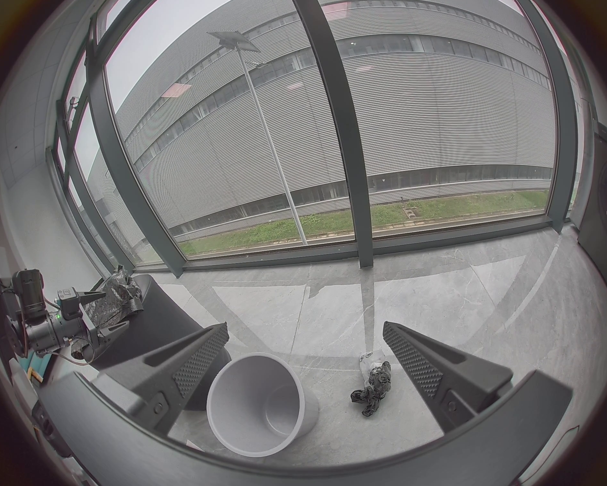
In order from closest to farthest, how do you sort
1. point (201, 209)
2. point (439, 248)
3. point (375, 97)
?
point (375, 97) → point (439, 248) → point (201, 209)

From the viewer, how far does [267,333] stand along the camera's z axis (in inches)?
24.94

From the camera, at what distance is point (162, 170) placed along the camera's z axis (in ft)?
2.674

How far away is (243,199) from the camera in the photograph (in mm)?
854

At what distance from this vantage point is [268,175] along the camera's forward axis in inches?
29.60

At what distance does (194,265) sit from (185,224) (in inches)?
14.58

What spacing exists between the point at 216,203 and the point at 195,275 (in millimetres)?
673

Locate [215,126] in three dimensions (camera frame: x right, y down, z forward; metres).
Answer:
(-0.420, -0.553, 0.631)

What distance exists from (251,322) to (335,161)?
2.648 feet

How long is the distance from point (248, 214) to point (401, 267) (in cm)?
83.6

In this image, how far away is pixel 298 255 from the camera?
3.077 feet

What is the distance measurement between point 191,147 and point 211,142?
149 millimetres

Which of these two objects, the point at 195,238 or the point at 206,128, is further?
the point at 195,238

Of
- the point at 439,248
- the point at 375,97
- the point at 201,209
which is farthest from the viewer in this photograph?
the point at 201,209

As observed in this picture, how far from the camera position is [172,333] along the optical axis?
1.106 feet

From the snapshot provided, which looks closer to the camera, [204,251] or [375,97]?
[375,97]

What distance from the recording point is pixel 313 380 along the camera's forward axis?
0.442m

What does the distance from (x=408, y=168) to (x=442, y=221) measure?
14.19 inches

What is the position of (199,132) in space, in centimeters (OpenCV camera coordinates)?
(-52.7, -55.8, 65.3)

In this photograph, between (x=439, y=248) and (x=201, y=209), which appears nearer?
(x=439, y=248)

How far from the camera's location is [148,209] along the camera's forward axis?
0.972m

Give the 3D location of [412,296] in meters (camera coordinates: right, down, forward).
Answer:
(0.431, 0.211, 0.573)

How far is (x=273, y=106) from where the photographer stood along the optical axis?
0.558 m
